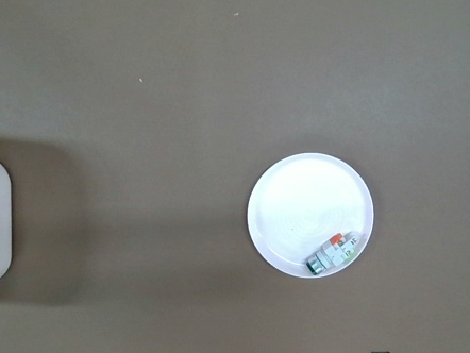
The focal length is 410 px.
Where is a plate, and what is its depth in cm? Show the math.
Pixel: (311, 198)
Edges: (247, 215), (373, 215)
Apparent size = 373 − 247 = 126 px
Actual size ≈ 18.5 cm
Distance from the camera = focal length × actual size / apparent size = 410 × 18.5 / 126 = 60.2 cm
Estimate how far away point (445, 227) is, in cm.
61.5
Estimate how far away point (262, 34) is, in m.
0.59
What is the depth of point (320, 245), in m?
0.62
